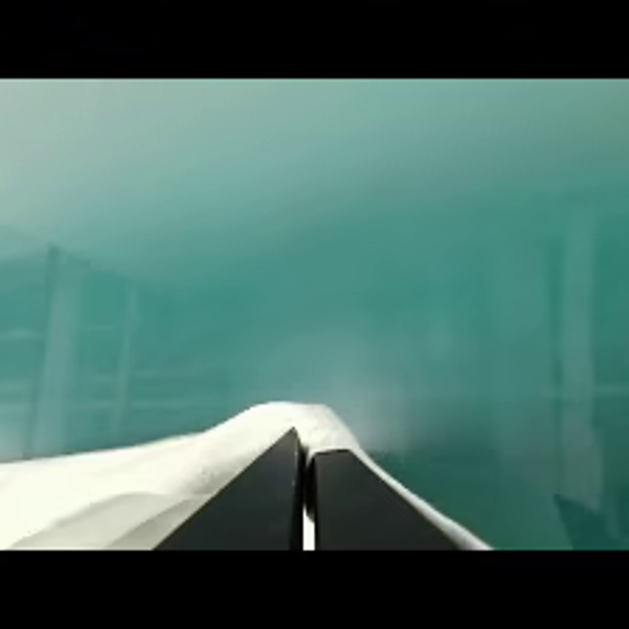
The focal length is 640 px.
What depth would a depth sensor at the camera report for point (386, 391)? A rough figure will do. Spell it out.
Answer: thirteen inches
What depth would a depth sensor at the camera report for point (181, 338)? A rough figure will do. Spell it out.
Answer: sixteen inches
What depth would a depth sensor at the camera report for point (46, 96)? A rough figure will do. Spell it out.
Answer: twenty-one inches
What depth would a depth sensor at the camera report for point (96, 341)? A rough figure will do. Spell it out.
Answer: seventeen inches
What depth would a depth sensor at the camera report for point (360, 206)? A rough figure will do. Spell it out.
Answer: fifteen inches
What depth would a depth sensor at the camera report for point (450, 377)? A rough figure will do. Spell it out.
Answer: thirteen inches
